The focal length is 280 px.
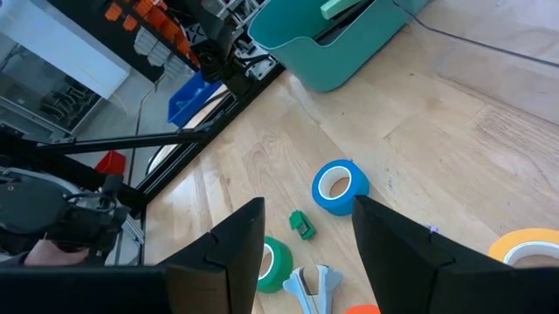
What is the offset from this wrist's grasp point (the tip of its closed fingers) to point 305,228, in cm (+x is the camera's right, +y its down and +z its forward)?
(1.7, 6.2, 22.1)

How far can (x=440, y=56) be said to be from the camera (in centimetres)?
35.6

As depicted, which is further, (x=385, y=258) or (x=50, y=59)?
(x=50, y=59)

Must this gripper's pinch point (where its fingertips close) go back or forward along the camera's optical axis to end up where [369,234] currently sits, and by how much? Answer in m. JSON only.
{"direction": "back", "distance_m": 0.020}

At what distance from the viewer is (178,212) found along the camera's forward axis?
557 mm

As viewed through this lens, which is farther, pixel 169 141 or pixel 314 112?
pixel 169 141

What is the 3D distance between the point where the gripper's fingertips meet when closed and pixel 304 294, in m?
0.210

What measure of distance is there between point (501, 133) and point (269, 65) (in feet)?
1.425

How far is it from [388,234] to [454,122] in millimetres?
278

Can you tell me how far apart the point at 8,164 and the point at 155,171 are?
254mm

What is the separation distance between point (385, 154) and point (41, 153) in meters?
0.589

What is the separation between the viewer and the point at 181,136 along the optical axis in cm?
59.9

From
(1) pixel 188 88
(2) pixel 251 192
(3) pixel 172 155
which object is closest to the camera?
(2) pixel 251 192

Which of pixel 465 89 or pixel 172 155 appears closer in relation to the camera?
pixel 465 89

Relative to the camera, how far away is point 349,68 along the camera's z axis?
422 millimetres

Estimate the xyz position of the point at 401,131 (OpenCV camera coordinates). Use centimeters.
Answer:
(14.2, -3.3, 33.5)

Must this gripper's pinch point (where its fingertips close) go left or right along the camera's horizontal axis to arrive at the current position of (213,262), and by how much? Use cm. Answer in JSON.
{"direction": "left", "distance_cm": 2.5}

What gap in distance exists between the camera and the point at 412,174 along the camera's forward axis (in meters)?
0.300

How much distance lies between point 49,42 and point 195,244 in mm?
5521

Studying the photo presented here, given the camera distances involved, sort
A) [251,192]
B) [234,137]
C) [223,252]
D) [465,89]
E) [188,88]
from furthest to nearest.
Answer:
[188,88], [234,137], [251,192], [465,89], [223,252]

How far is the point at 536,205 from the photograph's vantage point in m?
0.222

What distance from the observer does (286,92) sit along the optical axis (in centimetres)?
53.8

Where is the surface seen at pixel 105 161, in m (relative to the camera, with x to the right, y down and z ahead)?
(-2.135, 0.030, 3.411)

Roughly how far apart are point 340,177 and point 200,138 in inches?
14.48

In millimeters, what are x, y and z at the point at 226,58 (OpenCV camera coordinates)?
(-103, -189, 530)

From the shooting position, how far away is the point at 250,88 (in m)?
0.593

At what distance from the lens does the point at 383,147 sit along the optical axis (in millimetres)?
339
